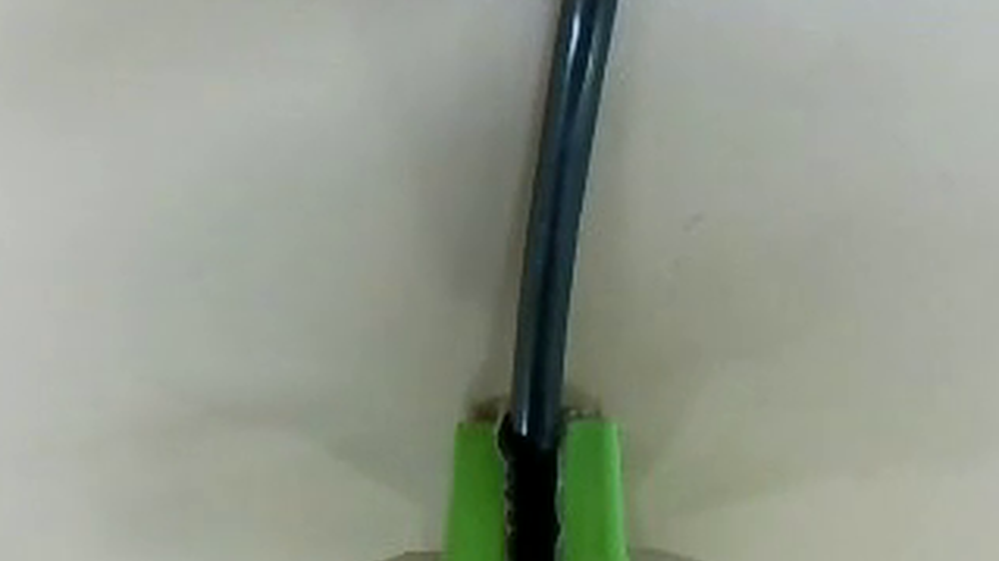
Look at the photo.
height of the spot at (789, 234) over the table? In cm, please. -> 0.0
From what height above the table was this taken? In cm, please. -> 14.0
